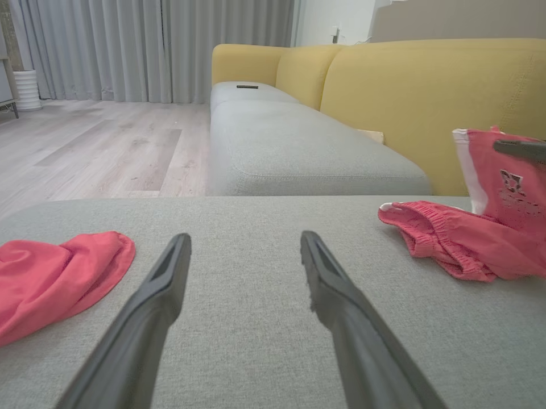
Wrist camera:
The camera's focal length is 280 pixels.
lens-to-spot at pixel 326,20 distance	8.0 ft
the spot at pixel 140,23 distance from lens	10.2 ft
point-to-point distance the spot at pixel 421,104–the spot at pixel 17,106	11.2 ft
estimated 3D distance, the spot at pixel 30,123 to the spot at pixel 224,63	6.0 ft
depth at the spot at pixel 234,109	4.2 ft
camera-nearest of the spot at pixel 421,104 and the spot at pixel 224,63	the spot at pixel 421,104
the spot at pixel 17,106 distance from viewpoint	8.1 ft
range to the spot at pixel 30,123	7.1 ft
